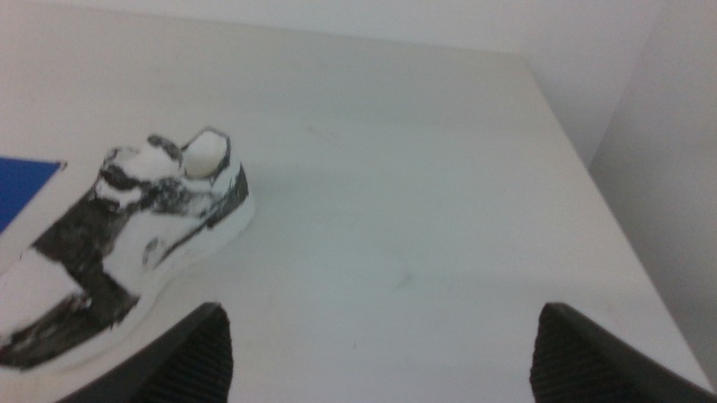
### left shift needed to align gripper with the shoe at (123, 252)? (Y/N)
Y.

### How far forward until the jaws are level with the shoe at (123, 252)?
131 mm.

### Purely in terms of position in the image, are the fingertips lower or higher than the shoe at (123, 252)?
Lower.

